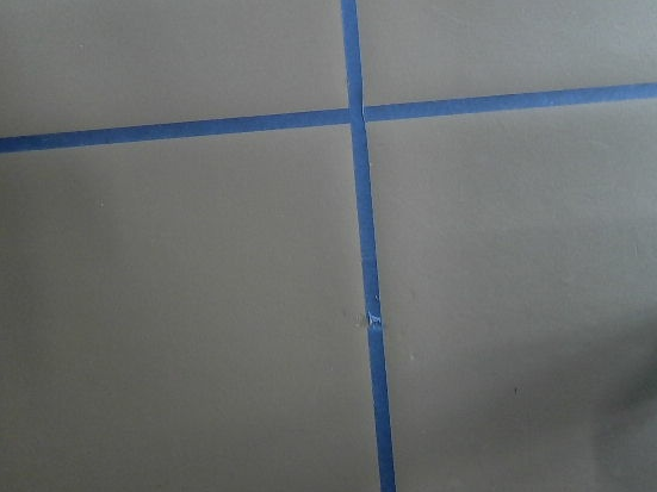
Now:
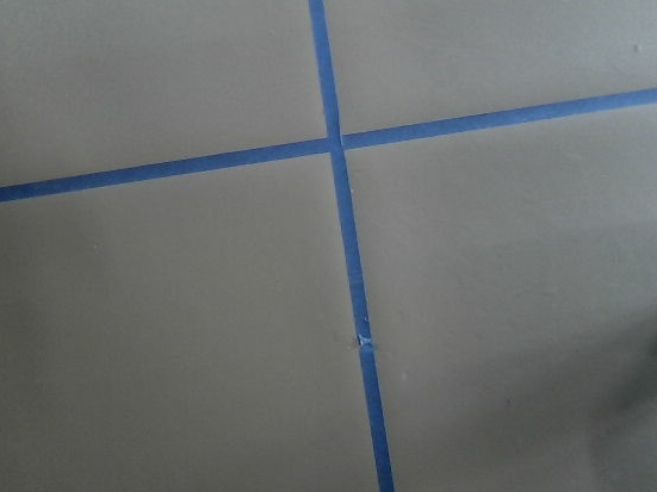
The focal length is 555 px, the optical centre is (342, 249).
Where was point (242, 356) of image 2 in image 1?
[247, 328]
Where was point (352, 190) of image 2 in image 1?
[371, 163]
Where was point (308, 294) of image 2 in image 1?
[318, 268]
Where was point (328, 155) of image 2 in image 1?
[348, 126]
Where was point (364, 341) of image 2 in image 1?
[373, 319]
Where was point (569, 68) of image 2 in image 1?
[601, 53]
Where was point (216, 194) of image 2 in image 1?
[230, 159]
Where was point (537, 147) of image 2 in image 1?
[563, 132]
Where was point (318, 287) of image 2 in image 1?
[330, 262]
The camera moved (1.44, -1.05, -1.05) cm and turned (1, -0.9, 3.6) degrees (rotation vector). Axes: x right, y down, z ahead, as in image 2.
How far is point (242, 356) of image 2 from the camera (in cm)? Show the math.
In image 1: (247, 328)
Lens distortion: small
With the camera's turn undone = (247, 328) rotated by (-1, 0.9, -3.6) degrees = (261, 343)
Shift in x = 261 - 242 = 19 px
Pixels from centre = 261 - 342 = -81 px
Depth = (focal length × move right - pixels from centre × move ahead) / shift = (555 × 1.44 - (-81) × (-1.05)) / 19 = (799.2 - 85.05) / 19 = 714.15 / 19 = 37.6 cm
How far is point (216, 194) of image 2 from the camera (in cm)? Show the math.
In image 1: (230, 159)
Lens distortion: small
With the camera's turn undone = (230, 159) rotated by (-1, 0.9, -3.6) degrees = (234, 176)
Shift in x = 234 - 216 = 18 px
Pixels from centre = 234 - 342 = -108 px
Depth = (focal length × move right - pixels from centre × move ahead) / shift = (555 × 1.44 - (-108) × (-1.05)) / 18 = (799.2 - 113.4) / 18 = 685.8 / 18 = 38.1 cm
